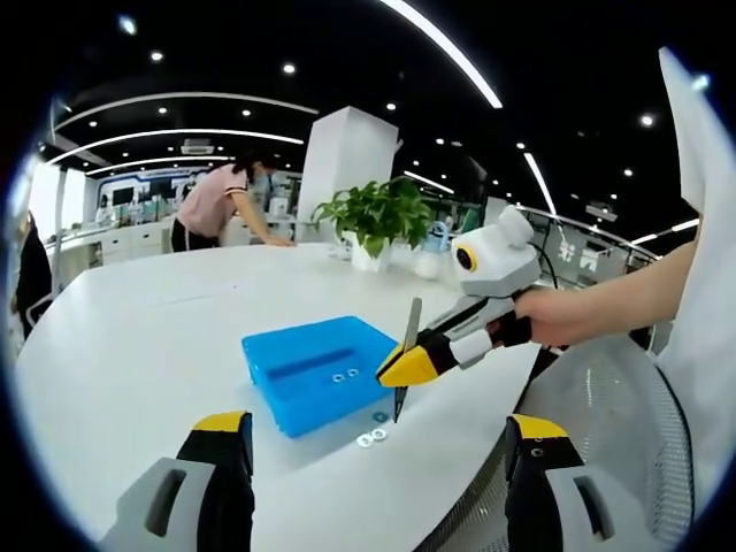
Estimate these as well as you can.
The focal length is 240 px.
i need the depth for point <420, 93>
About 2.206 m
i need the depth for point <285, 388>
About 0.255 m
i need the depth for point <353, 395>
About 0.238 m
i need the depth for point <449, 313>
About 0.248 m
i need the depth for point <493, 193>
About 4.844 m
